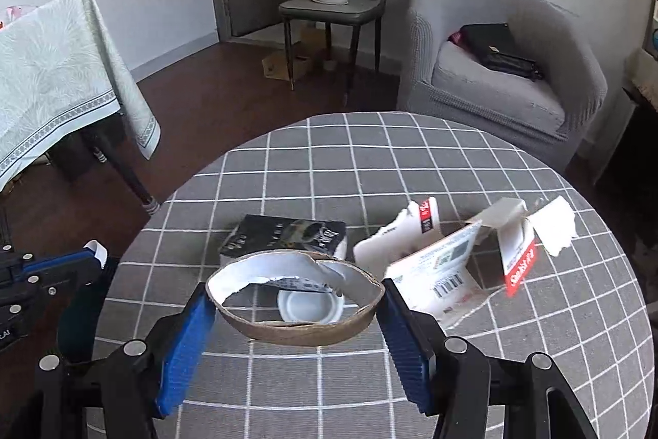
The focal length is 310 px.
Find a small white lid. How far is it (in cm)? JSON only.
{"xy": [296, 306], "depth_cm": 19.0}
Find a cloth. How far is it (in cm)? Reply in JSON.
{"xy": [47, 76], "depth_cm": 42.7}
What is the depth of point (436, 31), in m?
0.767
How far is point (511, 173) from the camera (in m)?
0.269
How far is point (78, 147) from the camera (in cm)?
108.0
